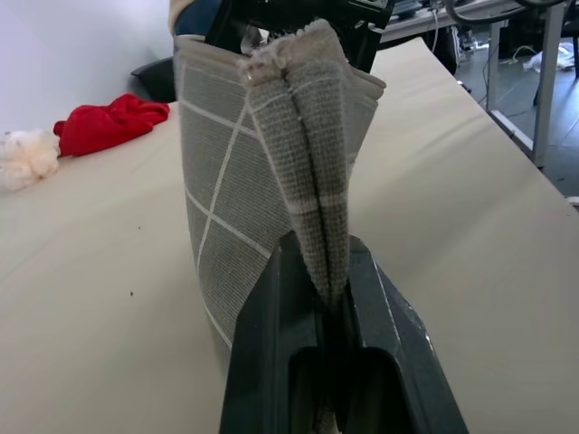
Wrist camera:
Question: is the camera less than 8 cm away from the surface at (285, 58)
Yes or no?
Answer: yes

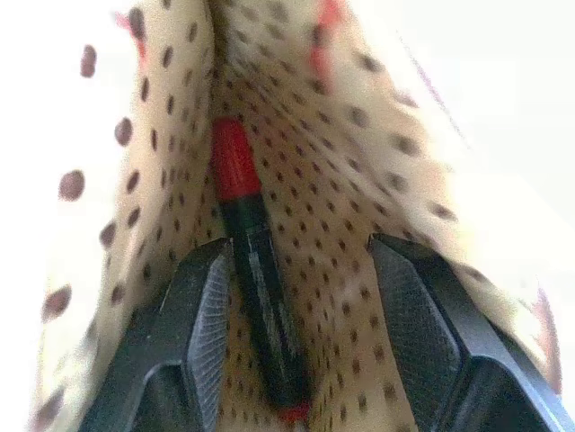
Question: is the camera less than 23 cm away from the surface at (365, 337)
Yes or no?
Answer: yes

